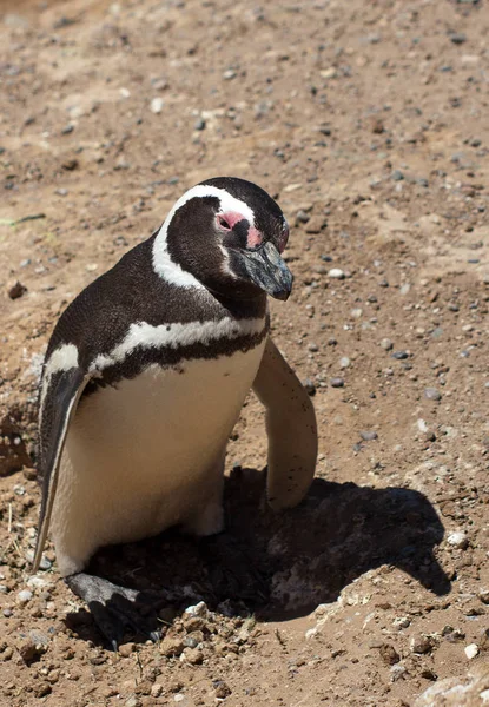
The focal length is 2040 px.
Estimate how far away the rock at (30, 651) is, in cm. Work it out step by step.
Edge pixels: (20, 657), (43, 645)
Physical span ≈ 8.1 cm
Span in pixels = √((43 − 20)² + (657 − 645)²) = 26 px
Distance = focal length × physical span / span in pixels = 2040 × 8.1 / 26 = 635.5 cm
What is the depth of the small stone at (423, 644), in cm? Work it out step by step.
Edge pixels: (410, 644), (433, 644)
Physical span ≈ 6.3 cm
Span in pixels = 433 − 410 = 23 px
Distance = focal length × physical span / span in pixels = 2040 × 6.3 / 23 = 558.8 cm
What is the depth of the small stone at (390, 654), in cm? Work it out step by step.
Edge pixels: (382, 644), (396, 664)
Physical span ≈ 6.3 cm
Span in pixels = √((396 − 382)² + (664 − 644)²) = 24 px
Distance = focal length × physical span / span in pixels = 2040 × 6.3 / 24 = 535.5 cm
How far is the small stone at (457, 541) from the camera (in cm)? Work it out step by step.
Edge pixels: (446, 540), (468, 540)
Physical span ≈ 6.8 cm
Span in pixels = 468 − 446 = 22 px
Distance = focal length × physical span / span in pixels = 2040 × 6.8 / 22 = 630.5 cm
